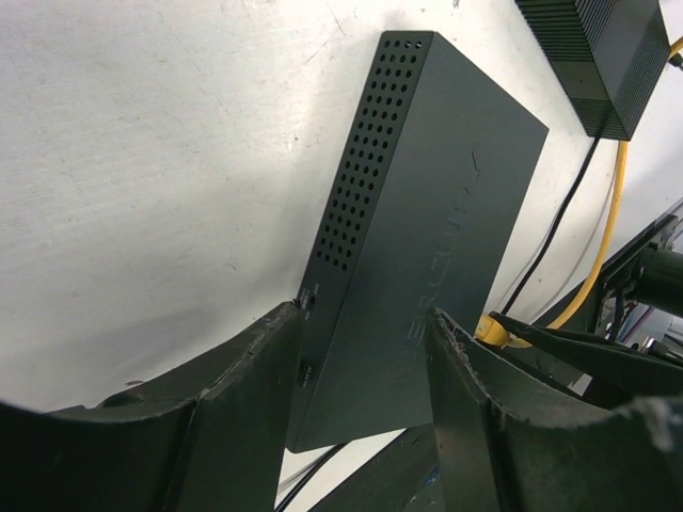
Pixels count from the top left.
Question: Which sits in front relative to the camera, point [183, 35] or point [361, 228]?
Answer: point [183, 35]

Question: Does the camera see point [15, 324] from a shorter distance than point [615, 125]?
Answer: yes

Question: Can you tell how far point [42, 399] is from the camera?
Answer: 13.4 cm

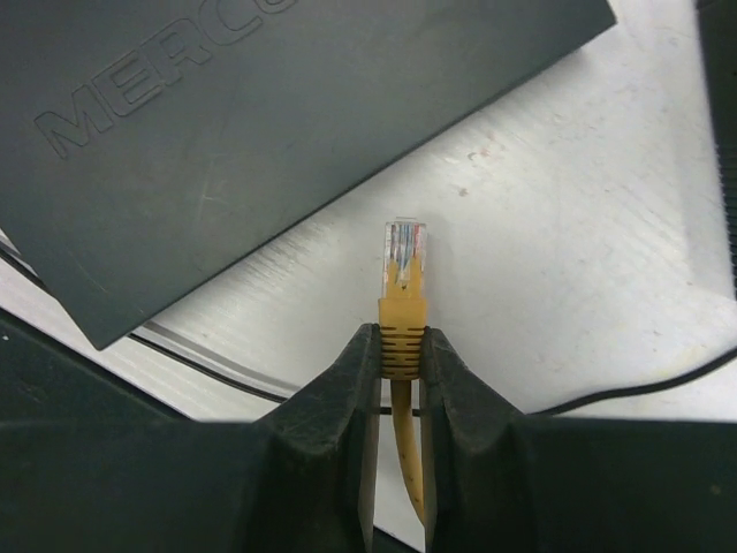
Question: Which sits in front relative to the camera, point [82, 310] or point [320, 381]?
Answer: point [320, 381]

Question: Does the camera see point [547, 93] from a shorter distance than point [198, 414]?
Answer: yes

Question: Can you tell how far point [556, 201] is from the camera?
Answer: 14.8 cm

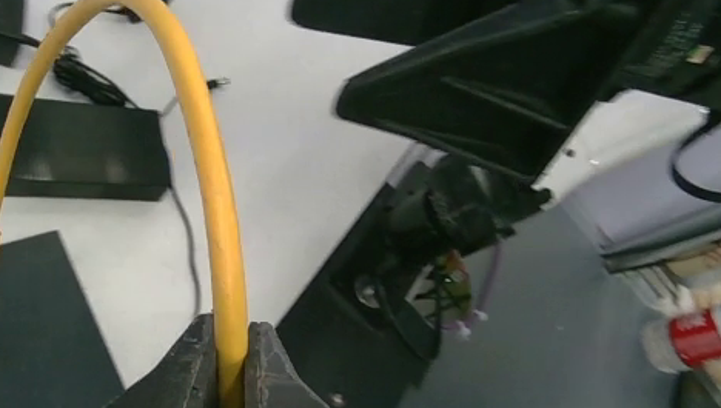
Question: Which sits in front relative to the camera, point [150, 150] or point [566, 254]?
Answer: point [150, 150]

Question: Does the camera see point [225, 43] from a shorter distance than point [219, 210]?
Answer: no

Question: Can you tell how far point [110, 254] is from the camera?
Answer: 45.7 cm

